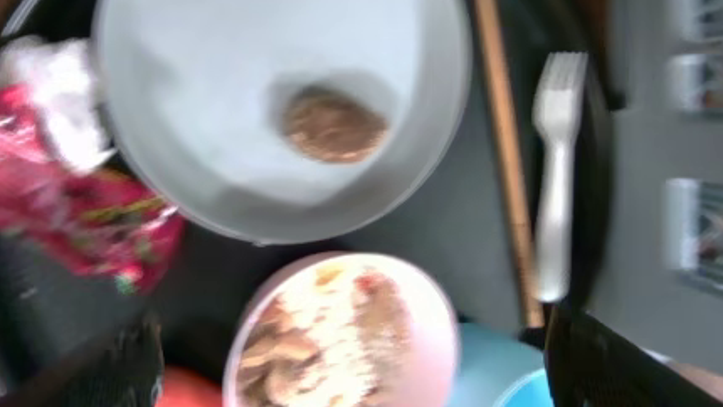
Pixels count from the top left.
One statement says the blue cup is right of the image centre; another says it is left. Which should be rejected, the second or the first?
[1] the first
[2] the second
2
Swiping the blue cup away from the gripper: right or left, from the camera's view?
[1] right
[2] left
1
